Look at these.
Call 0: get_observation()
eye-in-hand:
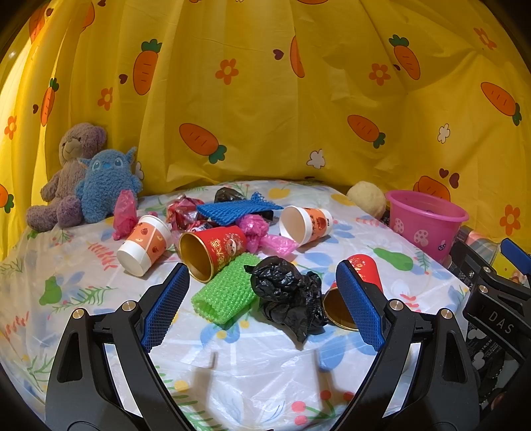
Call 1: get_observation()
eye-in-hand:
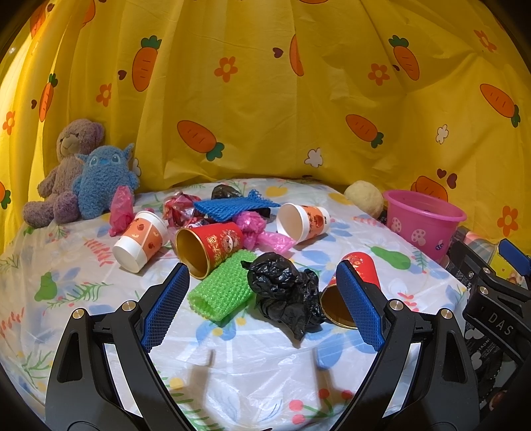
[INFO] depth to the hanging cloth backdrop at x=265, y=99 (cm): 48.3
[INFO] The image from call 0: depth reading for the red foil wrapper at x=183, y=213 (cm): 36.6
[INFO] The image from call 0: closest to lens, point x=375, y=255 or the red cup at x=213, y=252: red cup at x=213, y=252
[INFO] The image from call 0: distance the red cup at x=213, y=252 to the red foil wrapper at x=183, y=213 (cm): 16.0
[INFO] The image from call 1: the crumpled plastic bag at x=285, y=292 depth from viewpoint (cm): 18.3
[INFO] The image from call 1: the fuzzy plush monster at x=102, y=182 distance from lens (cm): 38.6
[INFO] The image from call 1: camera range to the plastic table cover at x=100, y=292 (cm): 19.7
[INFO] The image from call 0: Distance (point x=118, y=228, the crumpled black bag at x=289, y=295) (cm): 35.3
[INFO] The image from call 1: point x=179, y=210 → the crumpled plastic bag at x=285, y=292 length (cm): 26.7
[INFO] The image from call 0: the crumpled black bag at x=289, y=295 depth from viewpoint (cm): 18.5
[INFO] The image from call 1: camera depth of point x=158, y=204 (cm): 45.0
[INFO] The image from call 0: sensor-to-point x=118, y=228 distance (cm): 33.1
